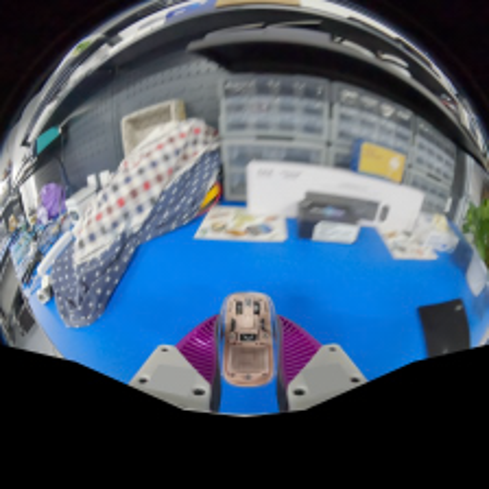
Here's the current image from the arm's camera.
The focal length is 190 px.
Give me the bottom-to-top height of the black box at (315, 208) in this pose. Its top is 64 mm up.
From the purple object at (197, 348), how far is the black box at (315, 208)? Roughly 414 mm.
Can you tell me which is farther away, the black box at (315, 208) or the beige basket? The beige basket, I'd say.
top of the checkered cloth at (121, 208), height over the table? Its top is 250 mm up.
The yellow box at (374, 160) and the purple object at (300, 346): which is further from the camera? The yellow box is further away.
